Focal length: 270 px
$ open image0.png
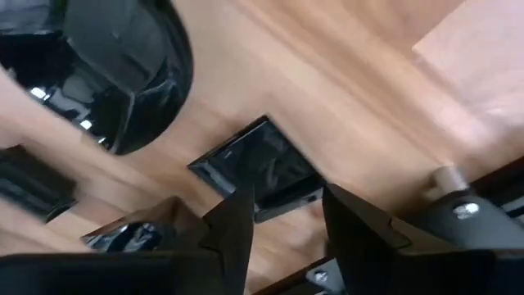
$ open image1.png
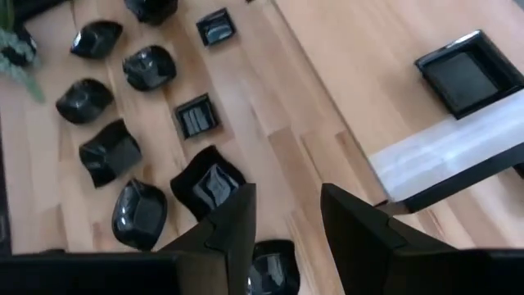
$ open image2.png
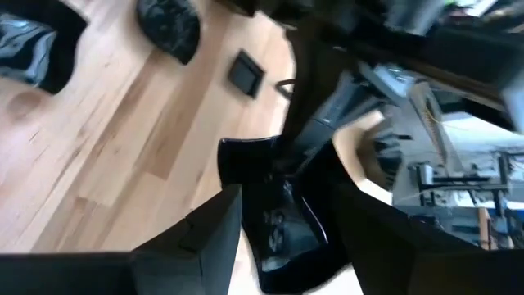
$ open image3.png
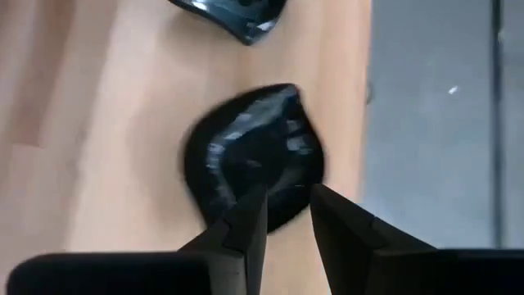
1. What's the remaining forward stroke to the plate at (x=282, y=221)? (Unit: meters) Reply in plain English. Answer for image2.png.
Roughly 0.047 metres.
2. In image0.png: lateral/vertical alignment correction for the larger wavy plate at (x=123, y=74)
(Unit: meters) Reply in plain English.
0.068 metres left and 0.046 metres up should do it.
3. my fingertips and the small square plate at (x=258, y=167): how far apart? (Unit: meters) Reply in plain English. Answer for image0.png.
0.043 metres from the fingertips.
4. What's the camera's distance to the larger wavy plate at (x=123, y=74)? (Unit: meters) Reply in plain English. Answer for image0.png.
About 0.106 metres from the camera.
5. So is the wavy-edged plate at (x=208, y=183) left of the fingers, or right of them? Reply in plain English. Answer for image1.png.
For the wavy-edged plate at (x=208, y=183), it's left.
